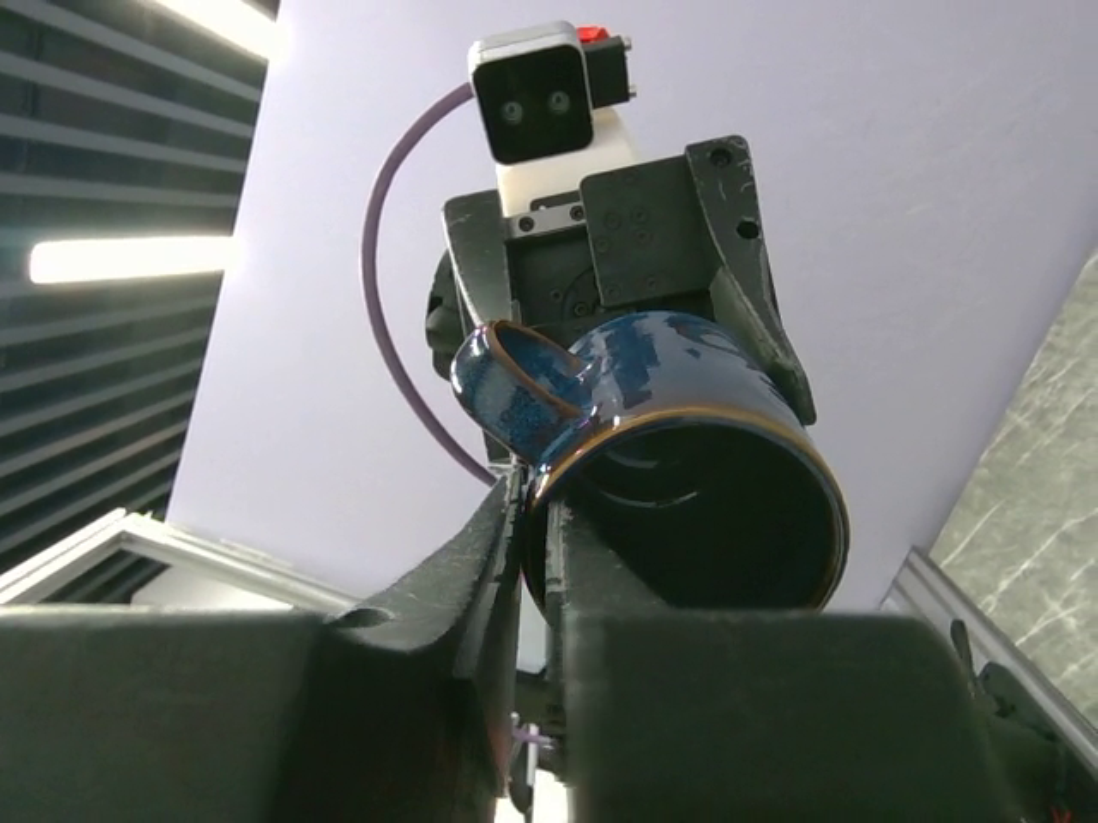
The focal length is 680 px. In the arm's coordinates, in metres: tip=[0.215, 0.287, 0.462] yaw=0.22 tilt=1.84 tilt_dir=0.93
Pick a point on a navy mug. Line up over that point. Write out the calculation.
Navy mug: at (687, 463)
Going straight down, the gripper lands at: (749, 569)
Offset right in the picture ≈ 0.017 m, after correcting for the viewing angle (in raw pixels, the point is left of the landing spot)
Offset up in the picture ≈ 0.018 m
Picture right, in the arm's axes = (cos(yaw), sin(yaw)) = (cos(0.22), sin(0.22)) = (0.976, 0.218)
Picture up, in the arm's axes = (-sin(yaw), cos(yaw)) = (-0.218, 0.976)
Move = offset right × picture right + offset up × picture up = 0.017 × (0.976, 0.218) + 0.018 × (-0.218, 0.976) = (0.013, 0.021) m
New position = tip + move = (0.215, 0.287) + (0.013, 0.021) = (0.228, 0.308) m
Length of the move = √(0.013² + 0.021²) = 0.025 m
Lined up to begin with (within 0.02 m)? 0.025 ≥ 0.02, so no
